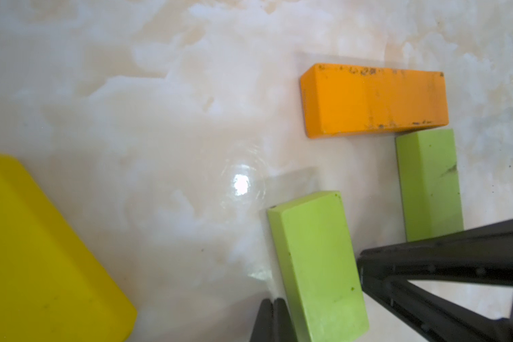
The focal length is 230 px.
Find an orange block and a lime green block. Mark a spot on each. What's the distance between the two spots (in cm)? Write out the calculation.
Orange block: pixel (355, 99), depth ~ 10.2 cm
Lime green block: pixel (427, 158), depth ~ 11.9 cm
Gap in the image plane ~ 4.9 cm
Depth gap = 11.9 - 10.2 = 1.7 cm
Straight-line distance = sqrt(gap in the image plane**2 + depth gap**2) = sqrt(4.9**2 + 1.7**2) = 5.2 cm
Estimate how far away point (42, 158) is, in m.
0.07
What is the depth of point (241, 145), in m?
0.10
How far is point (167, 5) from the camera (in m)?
0.09
